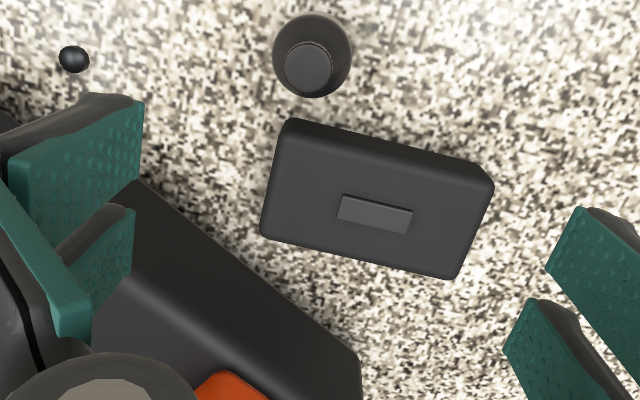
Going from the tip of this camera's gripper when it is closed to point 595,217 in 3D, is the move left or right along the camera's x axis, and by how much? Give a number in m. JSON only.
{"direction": "right", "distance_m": 0.062}

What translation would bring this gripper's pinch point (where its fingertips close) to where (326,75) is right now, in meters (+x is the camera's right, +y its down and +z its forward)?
(-0.003, -0.081, 0.136)

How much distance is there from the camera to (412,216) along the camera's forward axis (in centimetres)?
37.6

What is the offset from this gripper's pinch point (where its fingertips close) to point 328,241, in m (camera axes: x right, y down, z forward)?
(0.001, 0.024, 0.263)

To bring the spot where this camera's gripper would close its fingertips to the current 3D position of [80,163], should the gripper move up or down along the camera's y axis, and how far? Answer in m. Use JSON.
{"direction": "up", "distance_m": 0.018}

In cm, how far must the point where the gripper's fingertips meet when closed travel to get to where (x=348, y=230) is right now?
26.0

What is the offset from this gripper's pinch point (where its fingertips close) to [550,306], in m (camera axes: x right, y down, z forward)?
(0.058, 0.019, 0.001)

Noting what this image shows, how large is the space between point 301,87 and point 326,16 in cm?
7.1

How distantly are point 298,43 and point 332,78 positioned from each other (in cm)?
4.0

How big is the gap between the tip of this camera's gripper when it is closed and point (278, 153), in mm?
244

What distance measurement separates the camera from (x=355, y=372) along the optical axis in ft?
1.480

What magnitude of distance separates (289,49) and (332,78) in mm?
33

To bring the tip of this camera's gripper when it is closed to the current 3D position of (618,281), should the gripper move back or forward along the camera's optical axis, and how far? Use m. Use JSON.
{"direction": "back", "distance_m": 0.026}

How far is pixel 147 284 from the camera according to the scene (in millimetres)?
333

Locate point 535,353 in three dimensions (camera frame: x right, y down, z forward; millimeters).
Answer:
(58, 41, 126)

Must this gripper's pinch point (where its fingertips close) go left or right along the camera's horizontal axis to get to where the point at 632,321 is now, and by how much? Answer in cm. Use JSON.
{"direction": "right", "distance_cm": 5.8}

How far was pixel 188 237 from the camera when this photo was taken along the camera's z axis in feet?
1.319

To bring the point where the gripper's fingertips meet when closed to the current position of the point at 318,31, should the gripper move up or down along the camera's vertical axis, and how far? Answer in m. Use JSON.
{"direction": "up", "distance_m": 0.115}

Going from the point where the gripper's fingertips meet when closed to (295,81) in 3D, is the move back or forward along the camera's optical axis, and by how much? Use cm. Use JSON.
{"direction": "forward", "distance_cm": 13.7}

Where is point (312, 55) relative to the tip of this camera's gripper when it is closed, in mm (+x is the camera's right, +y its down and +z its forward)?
(-11, -91, 131)
